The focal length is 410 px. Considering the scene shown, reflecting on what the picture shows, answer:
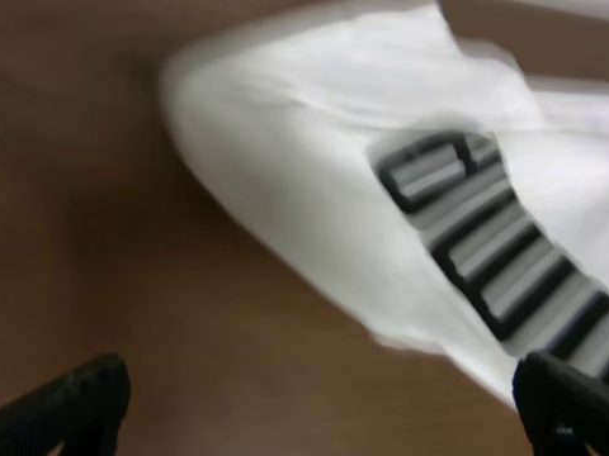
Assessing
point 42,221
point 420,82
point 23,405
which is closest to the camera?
point 23,405

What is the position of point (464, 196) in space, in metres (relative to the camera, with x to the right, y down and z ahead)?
(0.105, -0.020, 0.263)

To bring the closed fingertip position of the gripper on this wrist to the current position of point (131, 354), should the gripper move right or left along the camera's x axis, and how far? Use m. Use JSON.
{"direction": "left", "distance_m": 0.080}

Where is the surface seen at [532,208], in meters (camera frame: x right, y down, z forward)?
(0.160, -0.014, 0.280)

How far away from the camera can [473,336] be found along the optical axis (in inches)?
9.36

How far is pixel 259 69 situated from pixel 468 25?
7.02 inches

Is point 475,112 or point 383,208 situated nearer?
point 383,208

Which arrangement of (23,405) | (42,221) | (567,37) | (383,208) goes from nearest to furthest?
1. (23,405)
2. (42,221)
3. (383,208)
4. (567,37)

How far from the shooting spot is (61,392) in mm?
74

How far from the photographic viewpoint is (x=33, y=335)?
0.175 metres

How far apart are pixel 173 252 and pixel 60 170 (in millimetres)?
63

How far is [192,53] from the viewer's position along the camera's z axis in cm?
23.1

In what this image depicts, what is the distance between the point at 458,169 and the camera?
268mm

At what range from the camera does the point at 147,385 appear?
183 millimetres

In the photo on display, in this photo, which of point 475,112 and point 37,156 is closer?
point 37,156

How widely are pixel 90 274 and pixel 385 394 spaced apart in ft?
0.511

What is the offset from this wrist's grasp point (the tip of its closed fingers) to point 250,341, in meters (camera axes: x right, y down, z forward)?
(-0.030, 0.021, 0.106)

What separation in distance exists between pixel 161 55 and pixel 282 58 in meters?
0.068

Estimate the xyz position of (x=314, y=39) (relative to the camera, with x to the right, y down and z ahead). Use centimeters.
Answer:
(0.6, -11.8, 25.8)

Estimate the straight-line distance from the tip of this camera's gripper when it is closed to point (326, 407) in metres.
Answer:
0.123

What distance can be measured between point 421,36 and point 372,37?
0.042 metres

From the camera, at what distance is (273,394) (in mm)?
198

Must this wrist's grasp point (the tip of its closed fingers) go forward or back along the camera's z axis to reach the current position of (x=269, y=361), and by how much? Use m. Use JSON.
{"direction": "forward", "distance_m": 0.107}

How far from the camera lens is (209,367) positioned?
19.3 centimetres

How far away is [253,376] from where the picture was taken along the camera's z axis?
19.8 cm

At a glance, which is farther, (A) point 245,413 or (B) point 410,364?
(B) point 410,364

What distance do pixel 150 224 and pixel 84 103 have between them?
6.9cm
